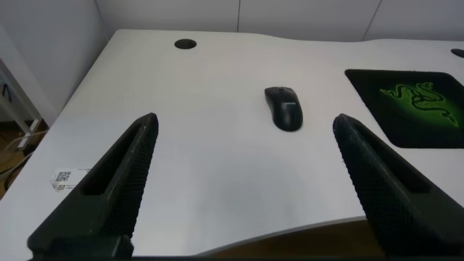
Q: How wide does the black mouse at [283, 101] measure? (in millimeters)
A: Approx. 49 millimeters
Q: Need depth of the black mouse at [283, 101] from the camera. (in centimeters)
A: Approx. 42.1 centimeters
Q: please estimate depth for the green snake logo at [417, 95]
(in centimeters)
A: Approx. 51.7 centimeters
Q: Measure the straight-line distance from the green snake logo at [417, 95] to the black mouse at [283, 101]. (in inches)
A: Approx. 13.4 inches
